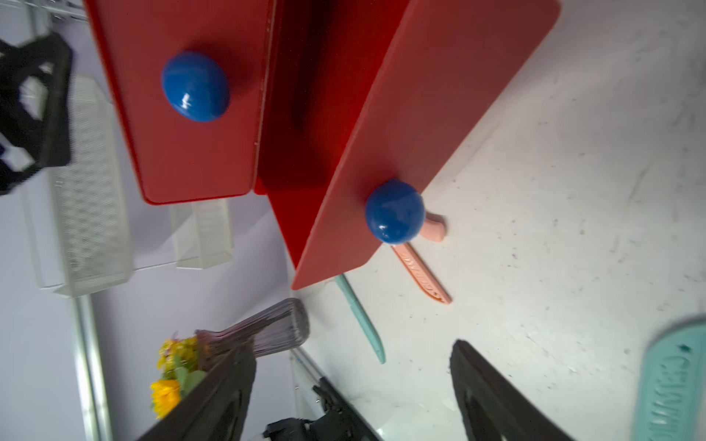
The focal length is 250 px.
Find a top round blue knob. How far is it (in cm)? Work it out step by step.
Pixel: (195, 81)
Opposite edges: (172, 105), (221, 68)
Apparent size = sqrt((221 - 172)**2 + (105 - 68)**2) = 61 px
Real size ~ 3.1 cm
Depth = focal length * real size / apparent size = 250 * 3.1 / 61 = 12.7 cm
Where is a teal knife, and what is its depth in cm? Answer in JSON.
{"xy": [364, 317], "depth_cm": 35.6}
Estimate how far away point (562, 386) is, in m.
0.168
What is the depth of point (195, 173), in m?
0.183
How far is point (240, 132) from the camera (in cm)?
17.6
